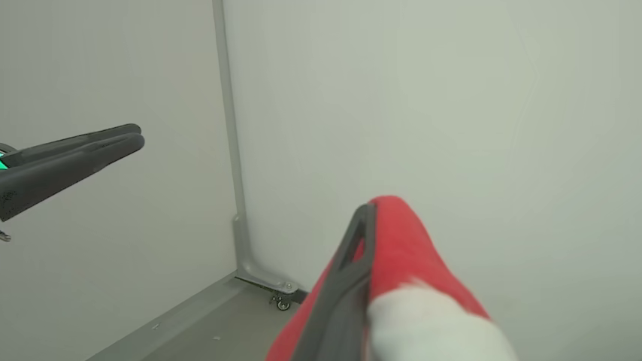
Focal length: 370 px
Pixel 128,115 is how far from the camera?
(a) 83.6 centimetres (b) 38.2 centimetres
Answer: a
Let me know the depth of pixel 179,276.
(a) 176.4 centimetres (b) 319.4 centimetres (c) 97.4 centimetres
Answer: c
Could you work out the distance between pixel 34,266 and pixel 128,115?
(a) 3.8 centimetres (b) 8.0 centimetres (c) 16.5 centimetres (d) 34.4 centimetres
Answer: d
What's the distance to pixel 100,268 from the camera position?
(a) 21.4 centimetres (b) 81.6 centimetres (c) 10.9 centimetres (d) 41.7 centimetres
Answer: b
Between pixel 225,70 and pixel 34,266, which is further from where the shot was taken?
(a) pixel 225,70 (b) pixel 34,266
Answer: a
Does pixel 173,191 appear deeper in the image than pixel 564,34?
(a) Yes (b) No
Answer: a
